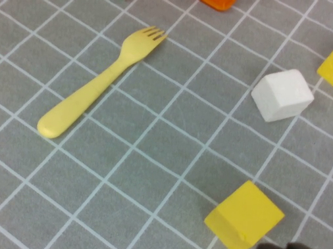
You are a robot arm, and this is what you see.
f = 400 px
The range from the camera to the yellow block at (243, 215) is 30.3cm.
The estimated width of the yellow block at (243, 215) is 5.2cm.
